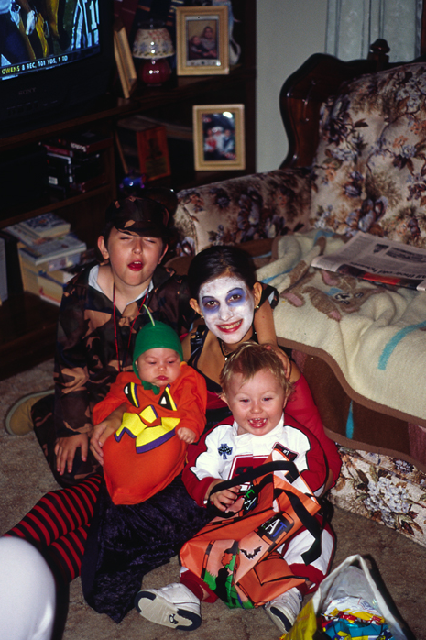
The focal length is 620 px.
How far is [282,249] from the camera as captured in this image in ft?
7.26

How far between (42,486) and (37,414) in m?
0.23

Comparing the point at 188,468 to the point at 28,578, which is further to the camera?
the point at 188,468

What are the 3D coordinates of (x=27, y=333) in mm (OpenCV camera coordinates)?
(-781, 56, 2626)

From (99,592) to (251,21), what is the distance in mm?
2751

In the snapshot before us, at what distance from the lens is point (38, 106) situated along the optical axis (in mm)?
2312

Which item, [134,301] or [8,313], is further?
[8,313]

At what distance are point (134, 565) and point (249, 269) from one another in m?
0.83

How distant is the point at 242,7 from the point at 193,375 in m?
2.26

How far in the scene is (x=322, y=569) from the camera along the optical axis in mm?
1507

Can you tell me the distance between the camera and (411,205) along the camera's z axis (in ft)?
7.23

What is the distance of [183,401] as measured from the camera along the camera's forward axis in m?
1.65

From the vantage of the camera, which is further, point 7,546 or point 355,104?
point 355,104

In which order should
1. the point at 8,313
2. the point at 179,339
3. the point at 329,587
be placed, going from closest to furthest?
1. the point at 329,587
2. the point at 179,339
3. the point at 8,313

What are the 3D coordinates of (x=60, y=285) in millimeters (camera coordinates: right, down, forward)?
(-674, -152, 2774)

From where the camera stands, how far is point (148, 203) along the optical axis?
1725 millimetres

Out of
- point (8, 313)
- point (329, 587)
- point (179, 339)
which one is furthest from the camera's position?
point (8, 313)

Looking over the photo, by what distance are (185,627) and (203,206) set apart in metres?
1.33

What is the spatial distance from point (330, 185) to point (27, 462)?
4.93ft

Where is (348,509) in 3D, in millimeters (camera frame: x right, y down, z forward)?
(405, 566, 1854)

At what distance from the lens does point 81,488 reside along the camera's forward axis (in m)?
1.75

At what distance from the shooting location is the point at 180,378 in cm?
168

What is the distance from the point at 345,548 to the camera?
173 cm
